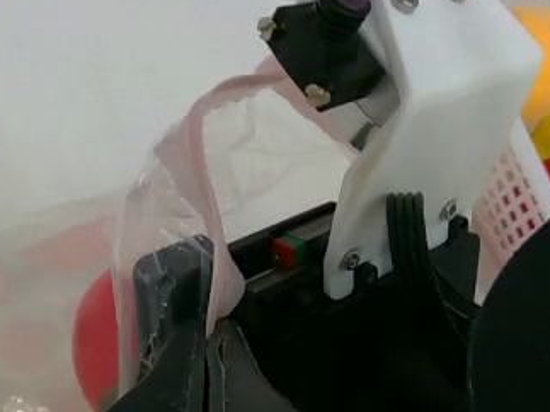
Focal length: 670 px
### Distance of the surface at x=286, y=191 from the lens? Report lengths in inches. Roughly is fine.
Approx. 17 in.

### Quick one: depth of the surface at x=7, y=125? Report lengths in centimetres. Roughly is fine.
Approx. 39 cm.

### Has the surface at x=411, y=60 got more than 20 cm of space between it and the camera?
No.

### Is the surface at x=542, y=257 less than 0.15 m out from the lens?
Yes.

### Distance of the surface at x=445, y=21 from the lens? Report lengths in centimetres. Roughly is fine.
Approx. 15 cm.

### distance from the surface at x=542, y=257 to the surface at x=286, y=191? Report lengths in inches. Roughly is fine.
Approx. 14 in.

